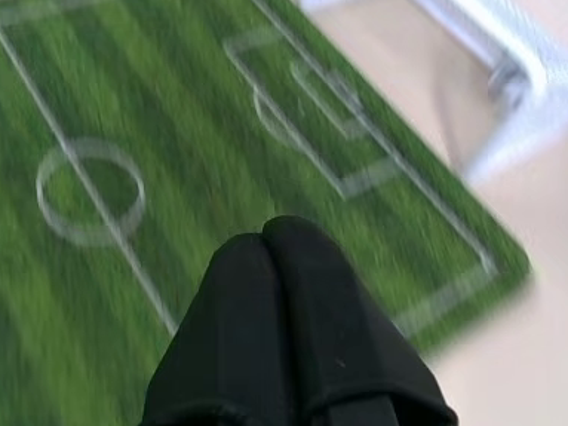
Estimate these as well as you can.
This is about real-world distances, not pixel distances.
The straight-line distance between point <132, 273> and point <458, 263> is 0.107 metres.
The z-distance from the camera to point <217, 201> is 0.197 metres.
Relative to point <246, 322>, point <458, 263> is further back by 0.133 metres.
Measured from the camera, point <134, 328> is 0.167 metres away.
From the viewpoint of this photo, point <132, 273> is 0.177 metres away.
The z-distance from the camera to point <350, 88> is 0.239 metres.
